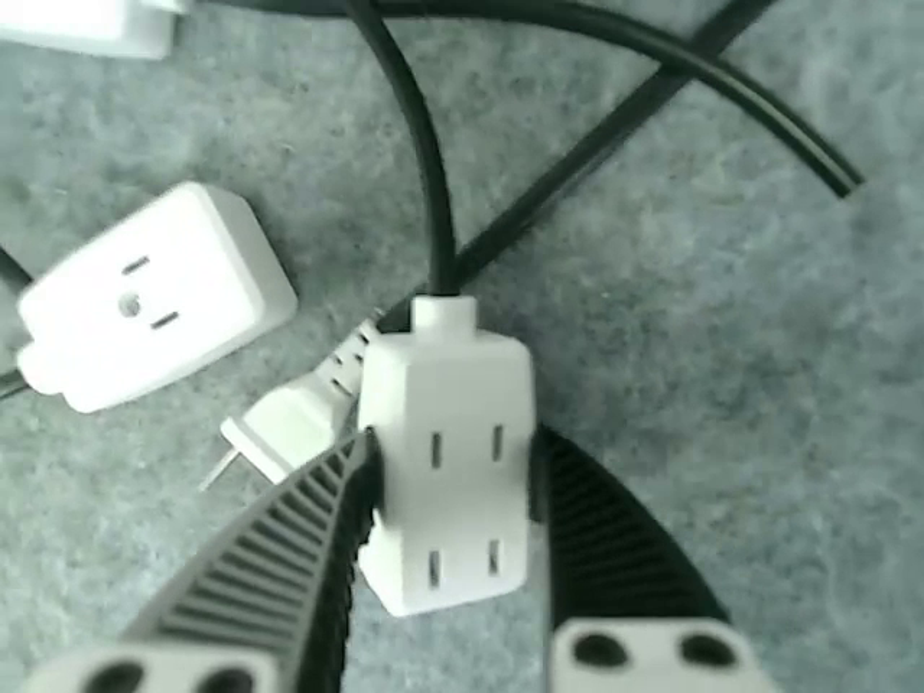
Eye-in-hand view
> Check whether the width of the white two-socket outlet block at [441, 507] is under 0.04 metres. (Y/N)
Y
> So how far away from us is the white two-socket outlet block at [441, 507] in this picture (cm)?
10.7 centimetres
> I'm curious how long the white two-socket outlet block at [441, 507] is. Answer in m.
0.051 metres
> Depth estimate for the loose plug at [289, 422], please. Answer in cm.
12.6 centimetres
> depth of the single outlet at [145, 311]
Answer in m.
0.121 metres
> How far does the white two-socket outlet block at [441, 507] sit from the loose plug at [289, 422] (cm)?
3.7 centimetres
